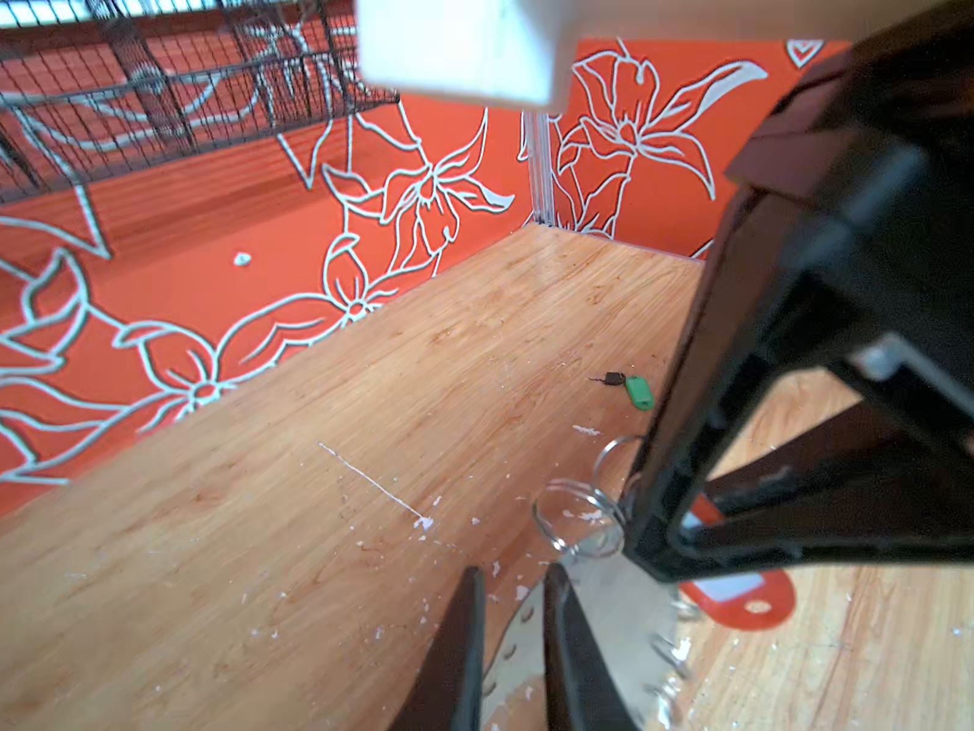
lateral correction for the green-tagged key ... right
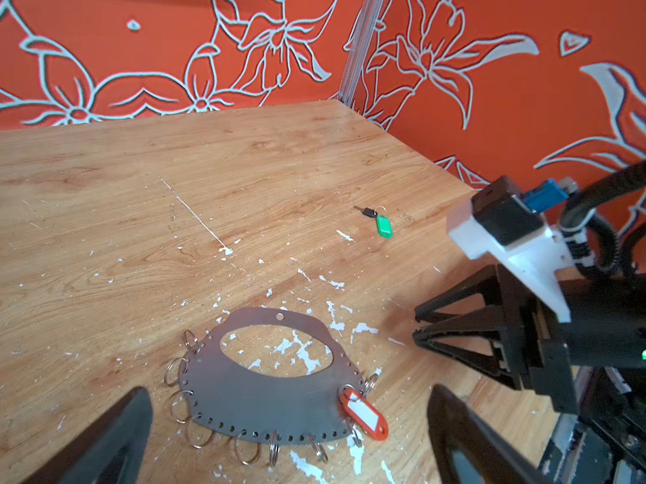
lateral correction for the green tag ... right
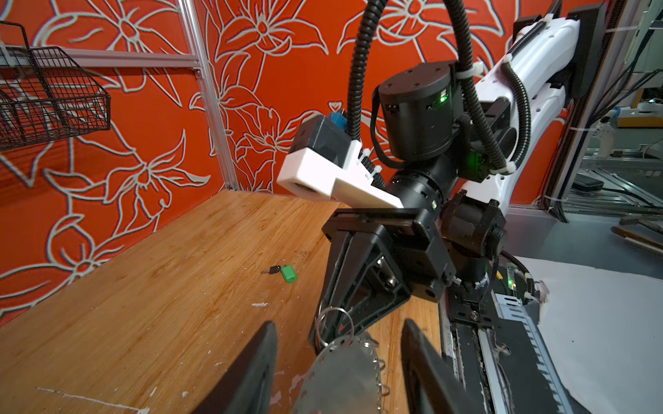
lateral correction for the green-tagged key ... left
